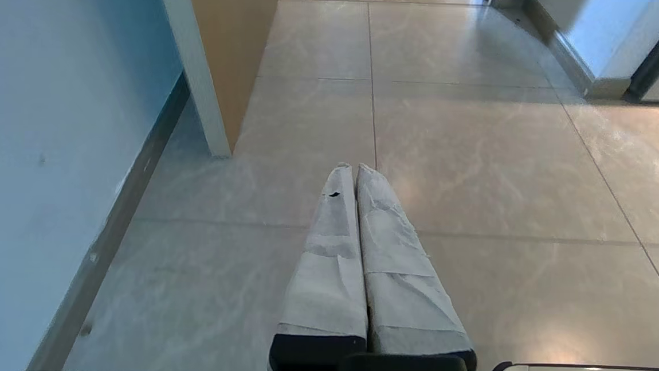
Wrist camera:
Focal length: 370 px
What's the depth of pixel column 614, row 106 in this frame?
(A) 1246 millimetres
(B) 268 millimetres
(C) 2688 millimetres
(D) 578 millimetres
A

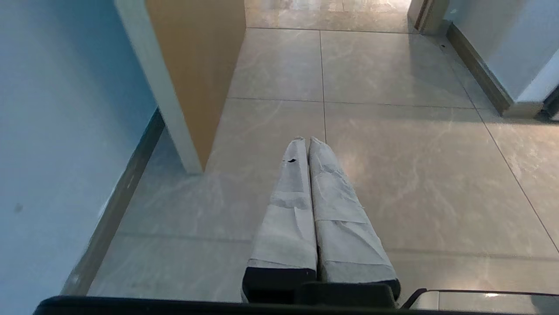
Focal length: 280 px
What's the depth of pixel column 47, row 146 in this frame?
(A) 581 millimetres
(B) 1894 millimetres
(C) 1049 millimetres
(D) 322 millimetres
A

